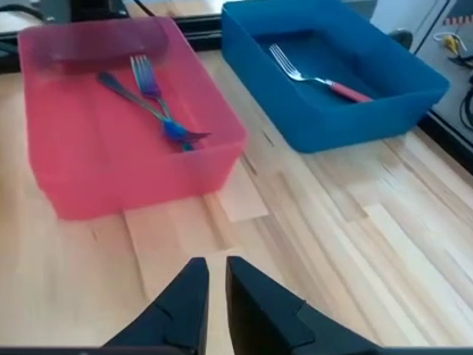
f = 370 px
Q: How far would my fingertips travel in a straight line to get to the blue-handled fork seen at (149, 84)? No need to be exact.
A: 39 cm
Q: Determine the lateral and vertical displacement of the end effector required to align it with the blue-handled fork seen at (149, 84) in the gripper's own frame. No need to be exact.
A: left 6 cm; up 4 cm
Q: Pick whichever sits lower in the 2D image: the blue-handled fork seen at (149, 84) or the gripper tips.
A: the gripper tips
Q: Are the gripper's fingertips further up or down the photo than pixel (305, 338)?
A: up
